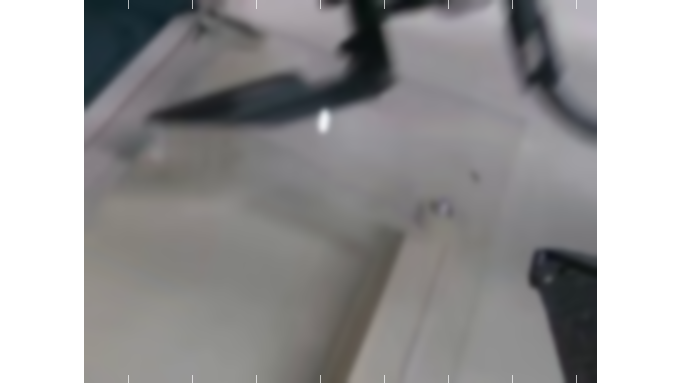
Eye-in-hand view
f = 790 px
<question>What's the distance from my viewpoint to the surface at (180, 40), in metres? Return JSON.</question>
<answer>{"result_m": 0.347}</answer>
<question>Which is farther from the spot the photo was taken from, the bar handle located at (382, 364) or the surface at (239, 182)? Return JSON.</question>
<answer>{"result": "surface at (239, 182)"}</answer>
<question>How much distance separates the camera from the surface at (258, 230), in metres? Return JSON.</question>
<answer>{"result_m": 0.318}</answer>
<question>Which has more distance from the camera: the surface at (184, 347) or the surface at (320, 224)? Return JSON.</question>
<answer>{"result": "surface at (320, 224)"}</answer>
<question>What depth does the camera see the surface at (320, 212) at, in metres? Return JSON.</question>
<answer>{"result_m": 0.333}</answer>
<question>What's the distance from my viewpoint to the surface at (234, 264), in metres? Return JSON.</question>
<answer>{"result_m": 0.302}</answer>
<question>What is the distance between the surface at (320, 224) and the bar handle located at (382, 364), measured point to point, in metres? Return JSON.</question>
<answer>{"result_m": 0.074}</answer>
